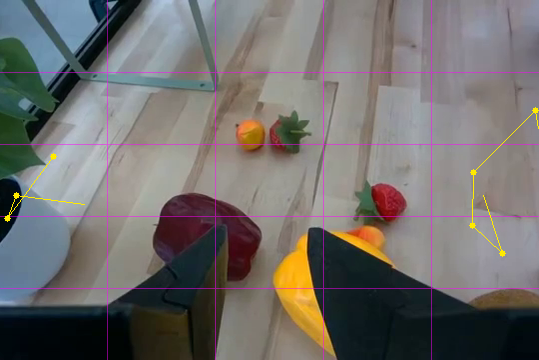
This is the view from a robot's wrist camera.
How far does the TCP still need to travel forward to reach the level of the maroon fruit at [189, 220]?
~0.120 m

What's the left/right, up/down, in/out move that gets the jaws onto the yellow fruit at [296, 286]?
0.026 m to the right, 0.075 m down, 0.073 m forward

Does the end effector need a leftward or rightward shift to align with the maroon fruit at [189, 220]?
left

